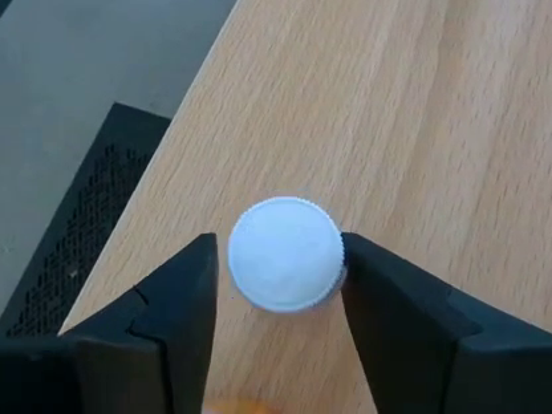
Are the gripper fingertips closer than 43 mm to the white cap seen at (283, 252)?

Yep

